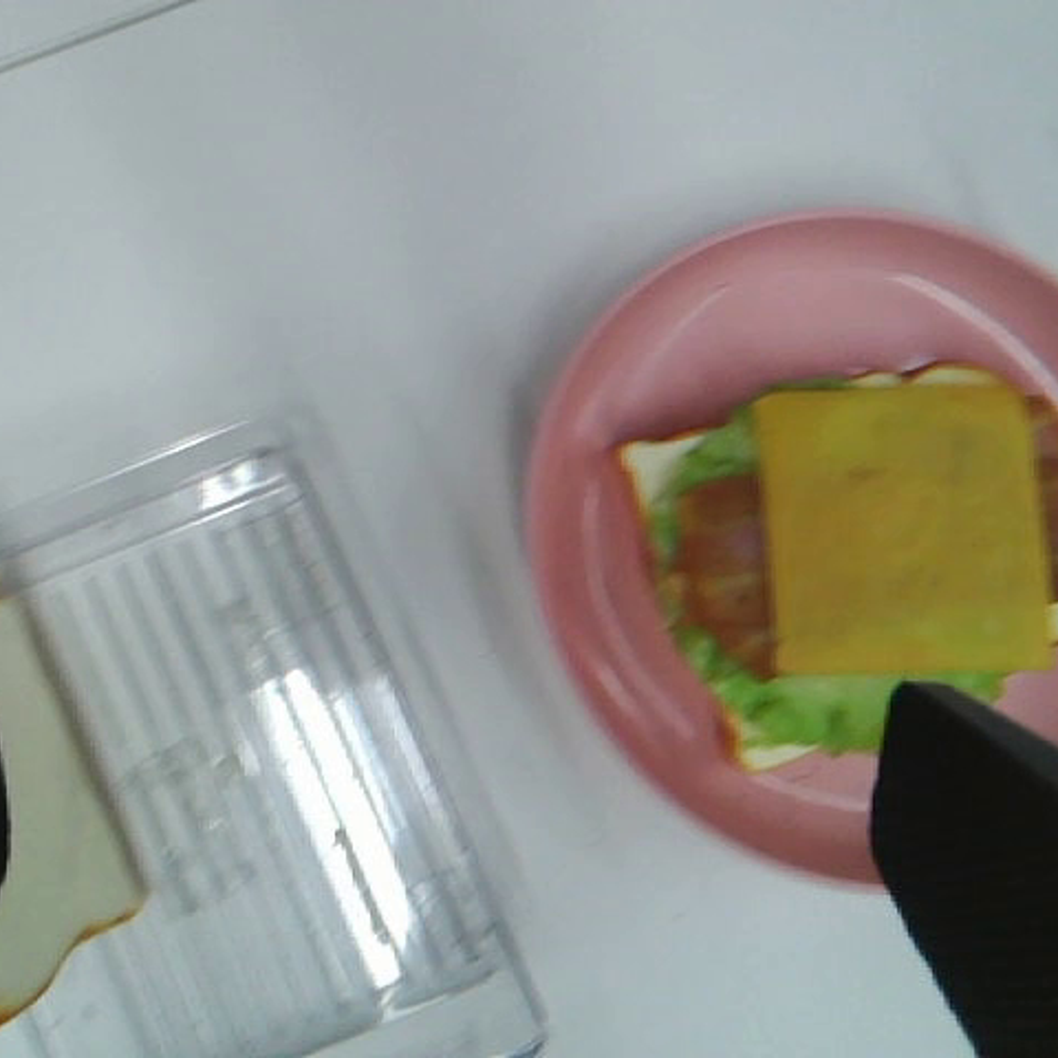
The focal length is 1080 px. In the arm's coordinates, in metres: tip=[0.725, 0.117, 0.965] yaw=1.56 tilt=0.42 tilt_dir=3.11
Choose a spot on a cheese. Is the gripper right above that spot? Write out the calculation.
Cheese: pixel (907, 527)
Where the gripper would land: (414, 616)
Gap right in the picture ≈ 0.143 m
Gap up in the picture ≈ 0.031 m
Picture right, in the arm's axes = (cos(yaw), sin(yaw)) = (cos(1.56), sin(1.56)) = (0.011, 1.000)
Picture up, in the arm's axes = (-sin(yaw), cos(yaw)) = (-1.000, 0.011)
Move = gap right × picture right + gap up × picture up = 0.143 × (0.011, 1.000) + 0.031 × (-1.000, 0.011) = (-0.029, 0.143) m
New position = tip + move = (0.725, 0.117) + (-0.029, 0.143) = (0.696, 0.260) m
Length of the move = √((-0.029)² + 0.143²) = 0.146 m
Lined up (within 0.02 m)? 0.146 ≥ 0.02, so no
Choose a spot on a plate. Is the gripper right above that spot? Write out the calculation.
Plate: pixel (783, 298)
Where the gripper would land: (414, 616)
Gap right in the picture ≈ 0.119 m
Gap up in the picture ≈ 0.105 m
Picture right, in the arm's axes = (cos(yaw), sin(yaw)) = (cos(1.56), sin(1.56)) = (0.011, 1.000)
Picture up, in the arm's axes = (-sin(yaw), cos(yaw)) = (-1.000, 0.011)
Move = gap right × picture right + gap up × picture up = 0.119 × (0.011, 1.000) + 0.105 × (-1.000, 0.011) = (-0.104, 0.120) m
New position = tip + move = (0.725, 0.117) + (-0.104, 0.120) = (0.621, 0.237) m
Length of the move = √((-0.104)² + 0.120²) = 0.159 m
Lined up (within 0.02 m)? 0.159 ≥ 0.02, so no
